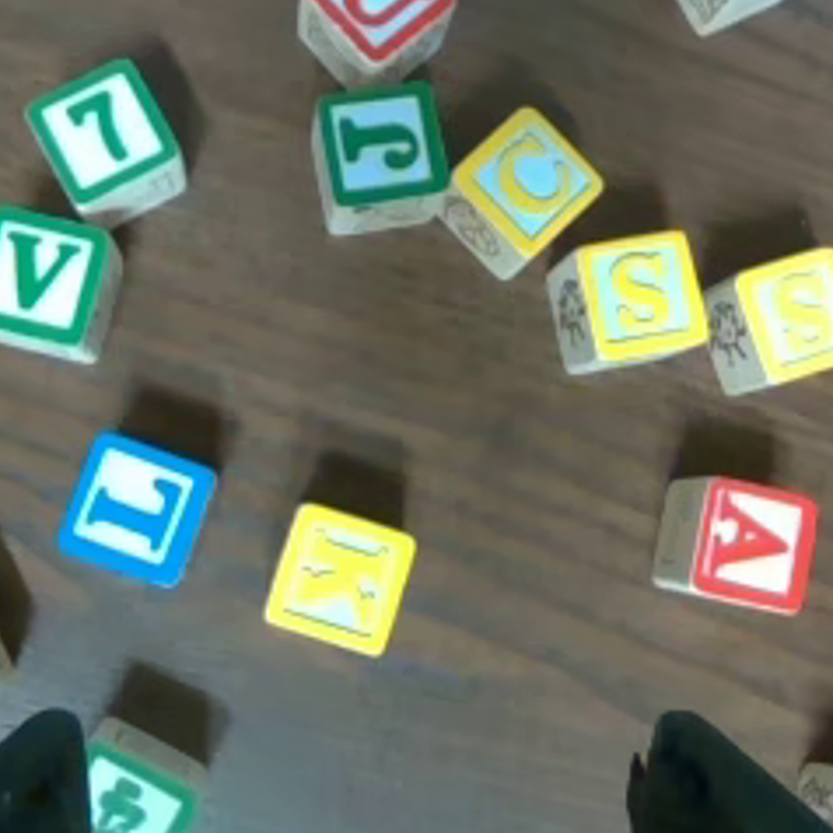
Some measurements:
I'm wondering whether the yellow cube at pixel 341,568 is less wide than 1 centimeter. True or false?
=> False.
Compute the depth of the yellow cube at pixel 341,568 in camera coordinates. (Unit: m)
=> It's 0.27 meters away.
